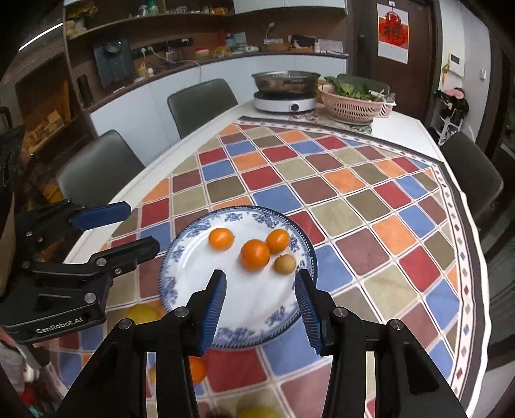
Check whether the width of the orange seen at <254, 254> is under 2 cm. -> nope
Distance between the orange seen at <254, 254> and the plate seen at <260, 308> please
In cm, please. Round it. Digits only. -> 7
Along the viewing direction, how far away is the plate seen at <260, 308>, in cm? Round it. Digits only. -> 22
